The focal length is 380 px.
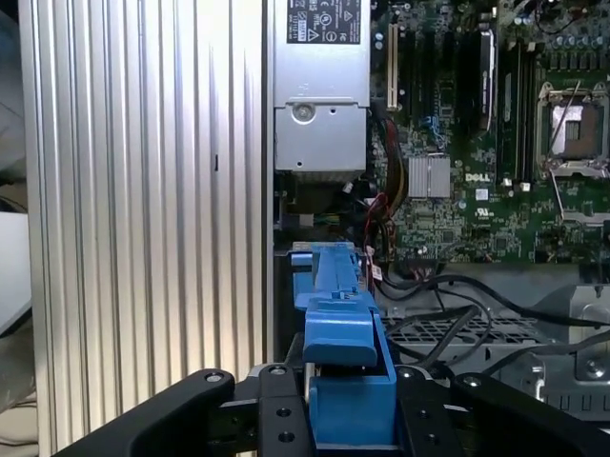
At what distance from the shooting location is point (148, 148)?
0.424m

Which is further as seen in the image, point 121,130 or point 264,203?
point 121,130

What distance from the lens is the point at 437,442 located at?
0.084 meters

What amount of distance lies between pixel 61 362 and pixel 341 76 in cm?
44.0

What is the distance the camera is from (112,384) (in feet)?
1.426

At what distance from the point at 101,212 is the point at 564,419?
17.80 inches

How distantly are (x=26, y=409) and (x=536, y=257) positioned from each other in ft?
2.444

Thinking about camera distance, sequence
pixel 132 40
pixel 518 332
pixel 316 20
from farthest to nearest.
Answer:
1. pixel 132 40
2. pixel 518 332
3. pixel 316 20

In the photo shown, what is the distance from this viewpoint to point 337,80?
0.257 meters

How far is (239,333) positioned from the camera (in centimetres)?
43.6

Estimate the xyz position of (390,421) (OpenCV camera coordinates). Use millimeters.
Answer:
(23, 51, 102)

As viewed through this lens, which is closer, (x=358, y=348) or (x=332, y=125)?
(x=358, y=348)

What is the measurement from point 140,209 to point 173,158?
2.74 inches

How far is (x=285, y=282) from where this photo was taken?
281 millimetres

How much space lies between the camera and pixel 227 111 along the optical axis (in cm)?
42.5

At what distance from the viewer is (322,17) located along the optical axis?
25.6cm

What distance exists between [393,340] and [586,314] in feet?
0.558

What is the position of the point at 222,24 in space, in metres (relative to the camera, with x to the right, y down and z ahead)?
(-0.092, -0.236, 0.421)

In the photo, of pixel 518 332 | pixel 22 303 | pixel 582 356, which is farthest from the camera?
pixel 22 303

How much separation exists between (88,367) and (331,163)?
0.381 metres

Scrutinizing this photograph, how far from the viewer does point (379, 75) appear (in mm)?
392

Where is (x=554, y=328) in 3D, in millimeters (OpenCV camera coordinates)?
(231, 88, 345)

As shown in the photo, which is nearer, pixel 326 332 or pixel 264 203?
pixel 326 332
